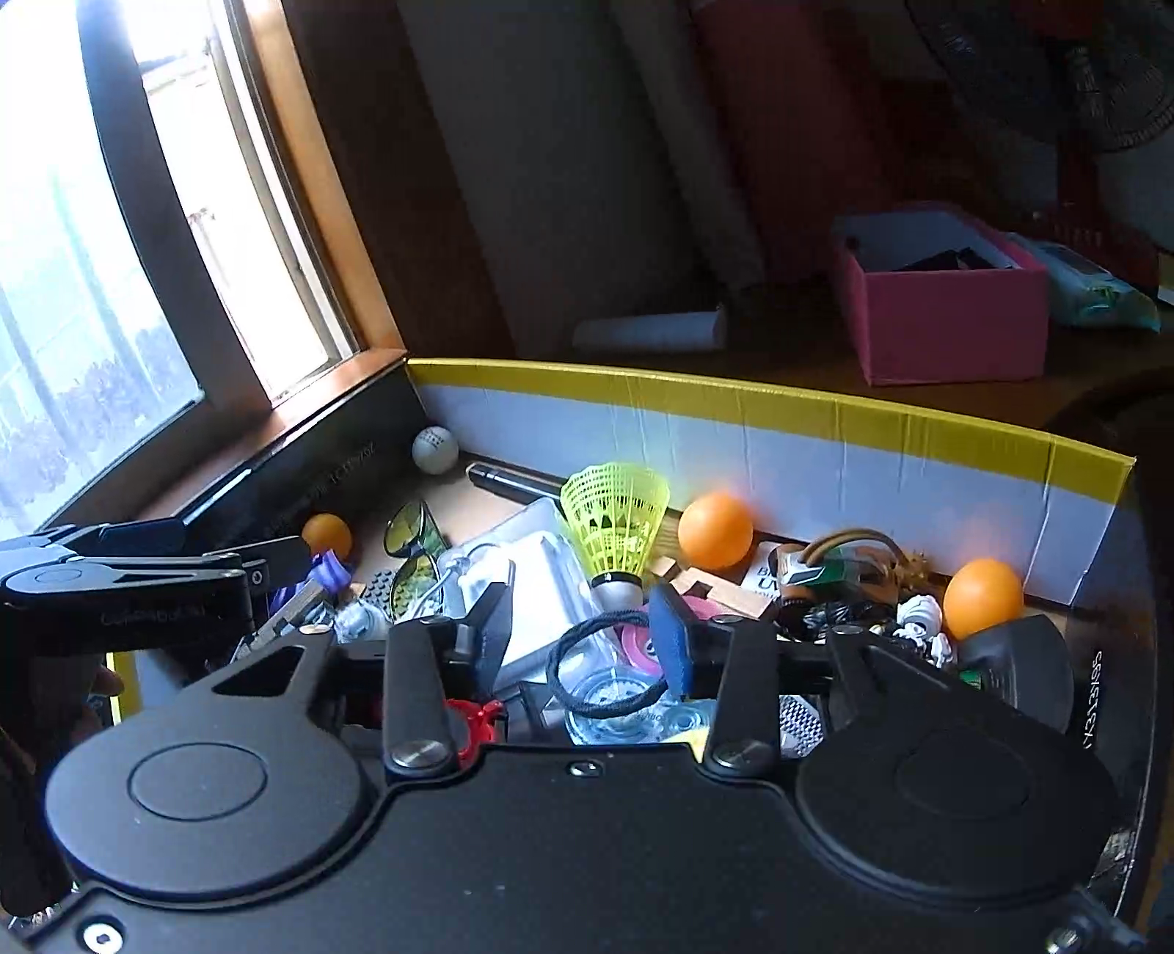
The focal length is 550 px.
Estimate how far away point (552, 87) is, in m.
0.493
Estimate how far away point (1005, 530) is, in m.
0.191
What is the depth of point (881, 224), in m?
0.524
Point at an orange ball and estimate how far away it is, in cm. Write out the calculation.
Location: (715, 531)
Endpoints: (678, 530), (753, 530)
Size in pixels = 753 − 678 = 75 px
Real size ≈ 4.0 cm
Distance from the camera = focal length × real size / size in pixels = 550 × 4.0 / 75 = 29.3 cm
